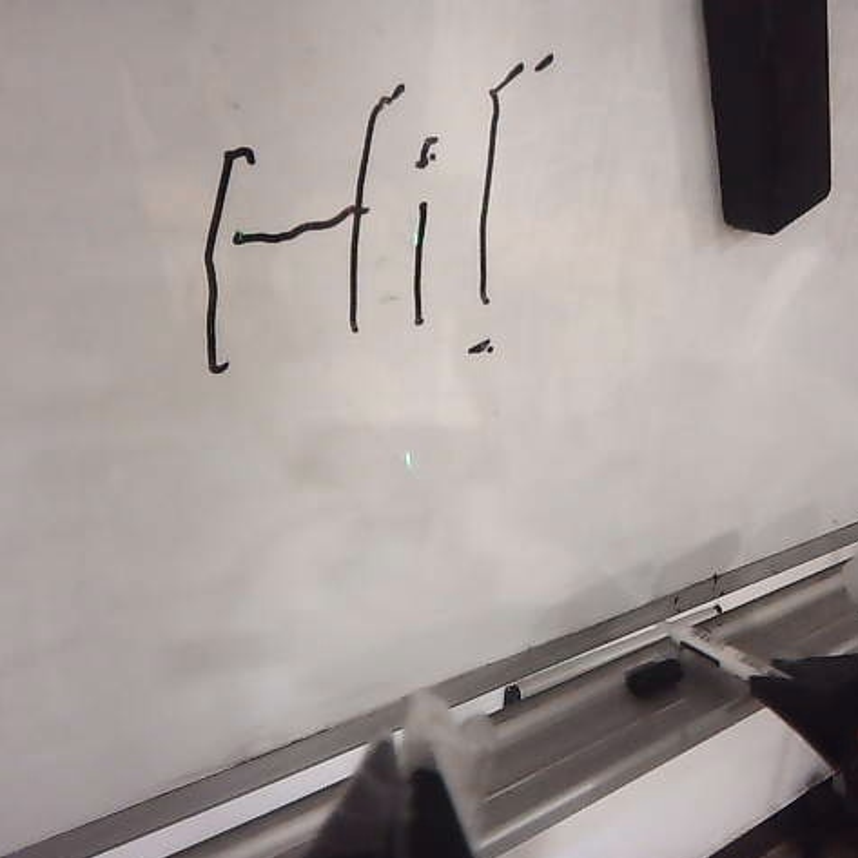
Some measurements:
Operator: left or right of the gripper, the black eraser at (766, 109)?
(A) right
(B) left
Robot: A
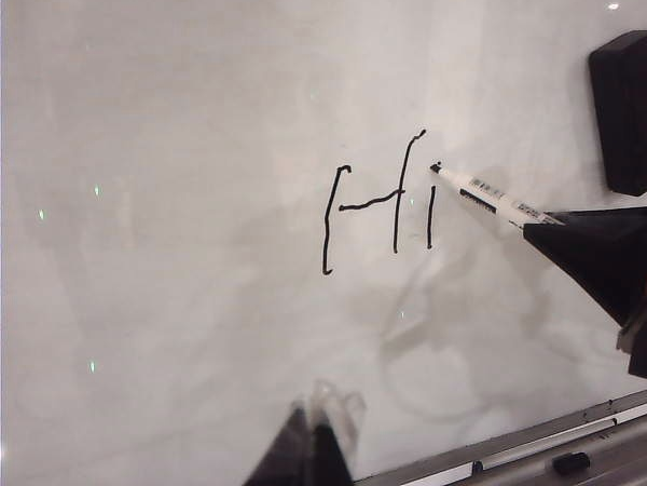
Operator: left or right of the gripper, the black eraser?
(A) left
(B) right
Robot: B
